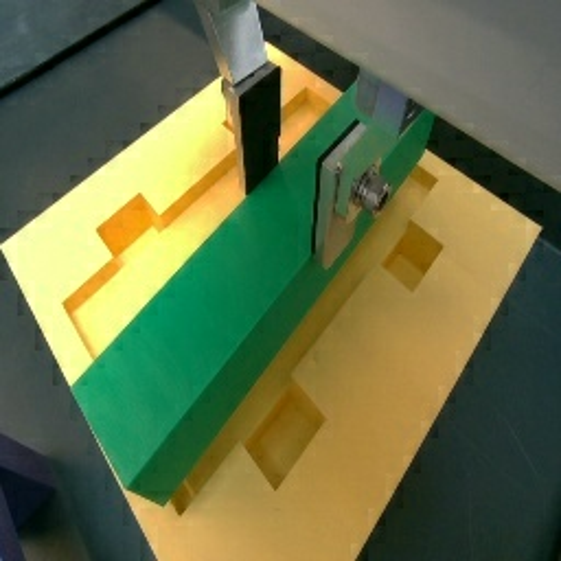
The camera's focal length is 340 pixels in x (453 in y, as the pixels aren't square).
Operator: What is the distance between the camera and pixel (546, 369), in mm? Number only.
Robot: 215
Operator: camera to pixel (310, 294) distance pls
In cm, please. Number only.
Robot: 15.3
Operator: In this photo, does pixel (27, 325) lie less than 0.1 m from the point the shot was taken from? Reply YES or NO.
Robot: NO
